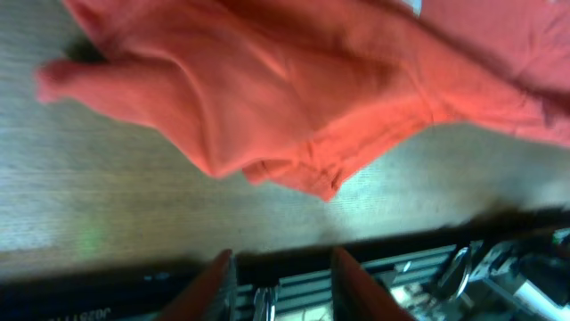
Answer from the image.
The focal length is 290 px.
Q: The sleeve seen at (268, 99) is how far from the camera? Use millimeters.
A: Approximately 148 mm.
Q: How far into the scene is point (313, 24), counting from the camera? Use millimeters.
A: Roughly 147 mm.
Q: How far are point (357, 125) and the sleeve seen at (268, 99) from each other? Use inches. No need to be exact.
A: About 3 in apart.
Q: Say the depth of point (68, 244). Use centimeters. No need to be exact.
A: It's about 17 cm away.
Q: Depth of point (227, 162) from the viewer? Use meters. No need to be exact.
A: 0.15 m, roughly.
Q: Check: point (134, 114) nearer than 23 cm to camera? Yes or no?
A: Yes
